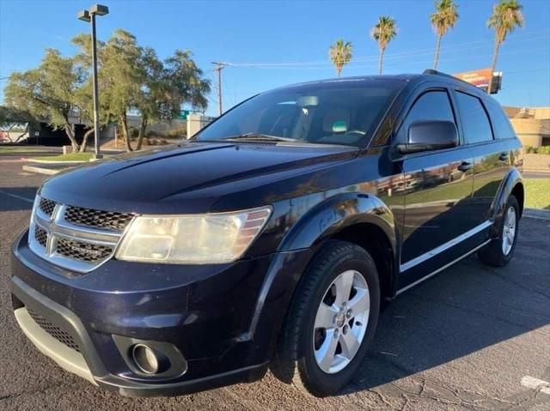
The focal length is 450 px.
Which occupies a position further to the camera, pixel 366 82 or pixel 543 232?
pixel 543 232

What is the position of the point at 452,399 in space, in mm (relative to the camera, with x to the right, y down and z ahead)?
(1000, 1094, 2516)

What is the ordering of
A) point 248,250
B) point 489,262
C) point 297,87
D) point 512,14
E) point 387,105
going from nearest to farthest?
point 248,250
point 387,105
point 297,87
point 489,262
point 512,14

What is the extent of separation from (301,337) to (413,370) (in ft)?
3.53

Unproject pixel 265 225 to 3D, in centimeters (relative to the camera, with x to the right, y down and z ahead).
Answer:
(-4, 9, 201)

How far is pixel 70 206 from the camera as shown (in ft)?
7.03

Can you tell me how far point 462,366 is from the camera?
2.88 meters

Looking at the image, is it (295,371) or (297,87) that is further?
(297,87)

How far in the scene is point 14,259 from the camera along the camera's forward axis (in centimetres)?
243

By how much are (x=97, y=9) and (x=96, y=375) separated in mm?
15960

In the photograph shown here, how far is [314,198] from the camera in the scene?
7.41 ft

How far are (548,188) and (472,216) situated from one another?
35.4 ft

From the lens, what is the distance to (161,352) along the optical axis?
1.88m

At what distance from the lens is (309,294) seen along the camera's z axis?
2176mm

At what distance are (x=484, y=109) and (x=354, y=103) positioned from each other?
1.99 metres

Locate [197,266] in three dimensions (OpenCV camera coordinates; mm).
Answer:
(-329, 258, 1891)

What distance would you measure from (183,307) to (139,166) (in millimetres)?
957

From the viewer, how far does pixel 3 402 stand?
2.35 meters

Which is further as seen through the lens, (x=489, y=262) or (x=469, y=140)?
(x=489, y=262)

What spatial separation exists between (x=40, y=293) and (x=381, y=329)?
236cm

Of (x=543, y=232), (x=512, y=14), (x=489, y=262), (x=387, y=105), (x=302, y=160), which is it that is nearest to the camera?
(x=302, y=160)

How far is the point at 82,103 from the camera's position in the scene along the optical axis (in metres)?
30.6

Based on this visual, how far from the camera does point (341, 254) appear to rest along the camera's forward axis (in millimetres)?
2354
